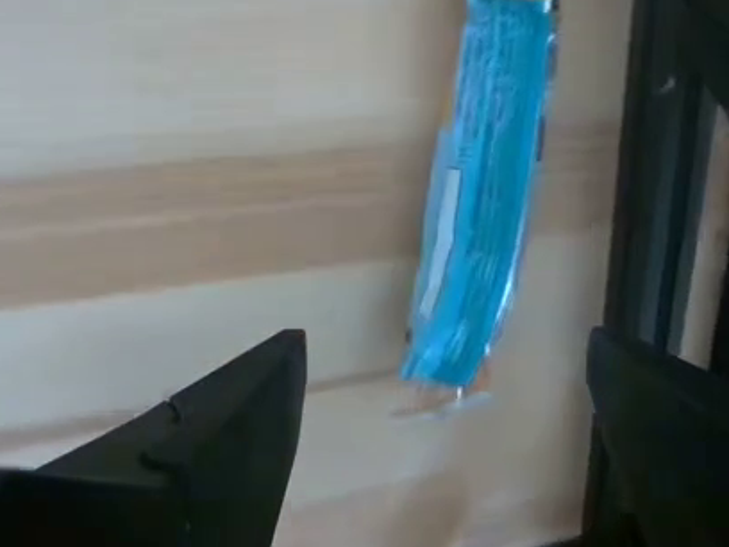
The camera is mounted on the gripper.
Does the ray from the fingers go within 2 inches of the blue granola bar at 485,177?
Yep
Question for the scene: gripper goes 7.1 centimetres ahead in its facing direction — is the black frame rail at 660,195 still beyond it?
Yep
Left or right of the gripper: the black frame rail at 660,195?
right
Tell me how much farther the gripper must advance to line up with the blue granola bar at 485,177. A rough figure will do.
Roughly 7 centimetres ahead of the tips.
